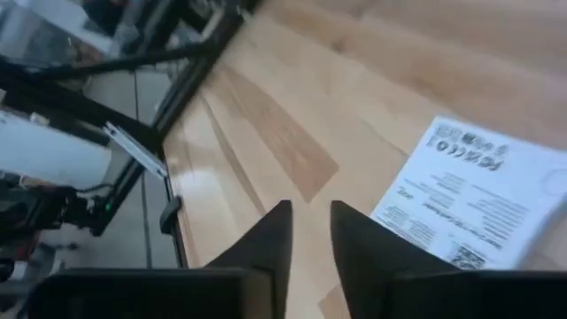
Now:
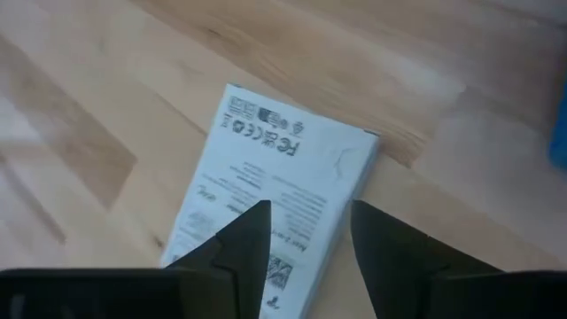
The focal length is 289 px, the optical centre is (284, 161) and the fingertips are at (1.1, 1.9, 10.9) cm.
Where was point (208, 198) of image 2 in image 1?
[406, 196]
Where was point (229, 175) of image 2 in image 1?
[429, 181]
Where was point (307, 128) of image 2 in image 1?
[512, 150]
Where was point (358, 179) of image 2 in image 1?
[565, 196]
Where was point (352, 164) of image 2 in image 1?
[560, 182]
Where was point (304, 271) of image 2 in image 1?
[497, 266]
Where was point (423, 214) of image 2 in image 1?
out of view
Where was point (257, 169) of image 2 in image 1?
[457, 179]
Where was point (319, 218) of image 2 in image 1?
[518, 223]
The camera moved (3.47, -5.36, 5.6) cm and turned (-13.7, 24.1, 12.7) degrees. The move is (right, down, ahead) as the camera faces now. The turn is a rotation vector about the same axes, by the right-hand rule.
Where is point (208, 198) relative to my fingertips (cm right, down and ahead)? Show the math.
Same point in image 1: (406, 196)
Lens distortion: small
With the camera's turn undone = (406, 196) rotated by (13.7, -24.1, -12.7) degrees = (275, 113)
Parallax in y = 113 − 198 = -85 px
Pixels from centre = 113 − 161 = -48 px
Depth = (focal length × move down − pixels from centre × move ahead) ÷ parallax = (289 × (-5.36) − (-48) × 5.6) ÷ (-85) = (-1549.04 − (-268.8)) ÷ (-85) = -1280.24 ÷ (-85) = 15.1 cm
Right of the camera = (x − centre x) × depth ÷ focal length = (208 − 284) × 15.1 ÷ 289 = -4.0 cm
Down from the camera = (y − centre y) × depth ÷ focal length = (198 − 161) × 15.1 ÷ 289 = 1.9 cm
From the fingertips = (right, down, depth) − fingertips = (-4.0, 1.9, 15.1) − (1.1, 1.9, 10.9) = (-5.1, 0.0, 4.2) cm
Between the fingers? no
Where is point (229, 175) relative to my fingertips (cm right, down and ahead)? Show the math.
Same point in image 1: (429, 181)
Lens distortion: small
With the camera's turn undone = (429, 181) rotated by (13.7, -24.1, -12.7) degrees = (292, 96)
Parallax in y = 96 − 175 = -79 px
Pixels from centre = 96 − 161 = -65 px
Depth = (focal length × move down − pixels from centre × move ahead) ÷ parallax = (289 × (-5.36) − (-65) × 5.6) ÷ (-79) = (-1549.04 − (-364)) ÷ (-79) = -1185.04 ÷ (-79) = 15.0 cm
Right of the camera = (x − centre x) × depth ÷ focal length = (229 − 284) × 15.0 ÷ 289 = -2.9 cm
Down from the camera = (y − centre y) × depth ÷ focal length = (175 − 161) × 15.0 ÷ 289 = 0.7 cm
From the fingertips = (right, down, depth) − fingertips = (-2.9, 0.7, 15.0) − (1.1, 1.9, 10.9) = (-4.0, -1.2, 4.1) cm
Between the fingers? no
